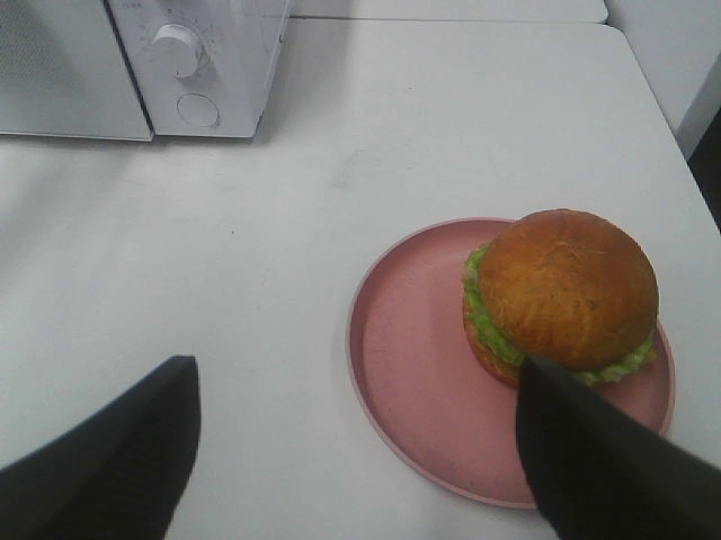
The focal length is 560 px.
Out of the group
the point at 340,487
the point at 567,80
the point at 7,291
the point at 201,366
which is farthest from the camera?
the point at 567,80

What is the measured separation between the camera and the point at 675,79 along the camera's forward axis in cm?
55.0

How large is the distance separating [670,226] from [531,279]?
0.221m

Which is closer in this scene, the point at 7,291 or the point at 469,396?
the point at 469,396

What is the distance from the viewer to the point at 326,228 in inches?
18.25

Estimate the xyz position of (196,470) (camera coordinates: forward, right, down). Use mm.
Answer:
(341, -99, 134)

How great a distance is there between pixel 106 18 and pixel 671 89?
51.2 cm

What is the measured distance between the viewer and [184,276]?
1.422ft

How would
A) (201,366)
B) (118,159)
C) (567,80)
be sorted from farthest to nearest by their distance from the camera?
1. (567,80)
2. (118,159)
3. (201,366)

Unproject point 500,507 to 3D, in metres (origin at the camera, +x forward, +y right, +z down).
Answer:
(0.320, 0.079, 0.147)

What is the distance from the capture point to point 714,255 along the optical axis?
0.441 meters

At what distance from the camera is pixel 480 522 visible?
318 millimetres

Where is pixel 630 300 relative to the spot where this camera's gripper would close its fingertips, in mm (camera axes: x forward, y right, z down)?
(177, 141, -4)

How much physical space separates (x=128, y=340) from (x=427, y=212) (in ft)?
0.823

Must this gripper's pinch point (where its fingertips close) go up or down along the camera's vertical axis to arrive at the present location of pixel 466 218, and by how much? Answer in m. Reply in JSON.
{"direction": "up", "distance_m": 0.054}

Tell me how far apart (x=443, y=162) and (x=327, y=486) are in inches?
11.82

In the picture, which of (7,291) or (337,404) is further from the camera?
(7,291)

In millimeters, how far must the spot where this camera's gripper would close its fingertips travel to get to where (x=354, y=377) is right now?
238

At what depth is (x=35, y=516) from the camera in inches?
2.44

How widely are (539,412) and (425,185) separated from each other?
39.7 cm

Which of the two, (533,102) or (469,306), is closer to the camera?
(469,306)

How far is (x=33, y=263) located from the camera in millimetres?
444

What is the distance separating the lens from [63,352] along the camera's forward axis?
394mm

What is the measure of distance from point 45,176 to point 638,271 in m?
0.484

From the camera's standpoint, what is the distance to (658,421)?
333 millimetres

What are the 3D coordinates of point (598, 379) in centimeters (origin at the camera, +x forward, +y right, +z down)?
(32.0, 13.4, 7.4)

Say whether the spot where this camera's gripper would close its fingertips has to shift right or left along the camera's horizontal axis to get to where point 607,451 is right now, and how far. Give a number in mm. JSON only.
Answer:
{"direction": "right", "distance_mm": 37}
